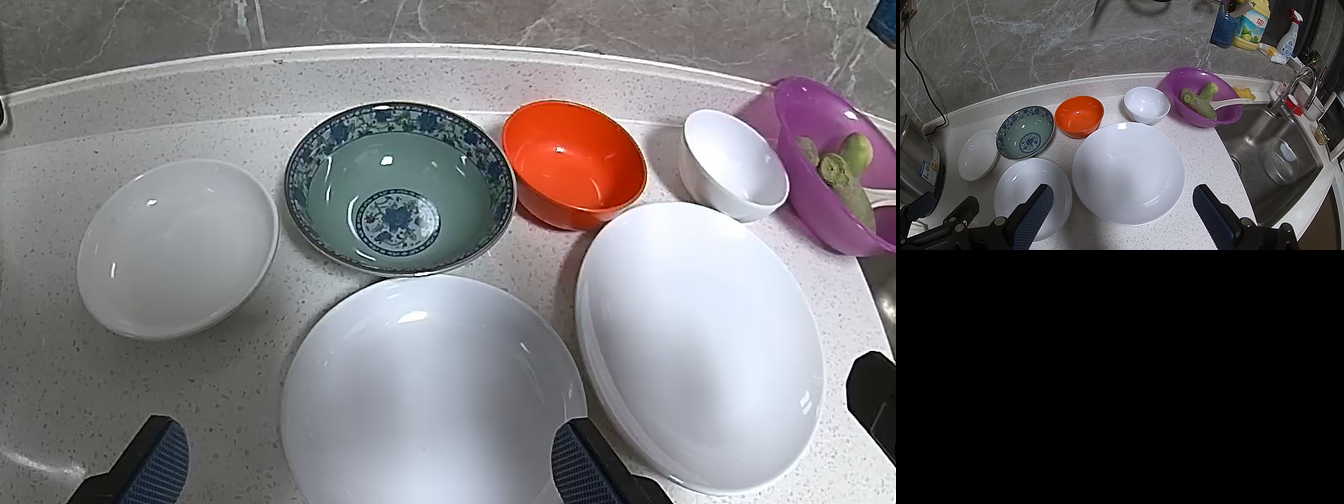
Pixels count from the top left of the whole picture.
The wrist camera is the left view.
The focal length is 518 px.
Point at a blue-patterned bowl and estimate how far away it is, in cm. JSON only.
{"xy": [397, 187], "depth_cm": 37.5}
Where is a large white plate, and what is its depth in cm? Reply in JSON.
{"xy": [703, 342], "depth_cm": 30.1}
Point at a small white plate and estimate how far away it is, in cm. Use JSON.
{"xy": [180, 249], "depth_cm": 35.1}
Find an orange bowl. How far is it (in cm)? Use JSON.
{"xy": [573, 162], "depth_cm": 39.2}
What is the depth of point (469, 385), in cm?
29.7
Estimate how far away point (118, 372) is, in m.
0.306
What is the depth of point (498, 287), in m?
0.333
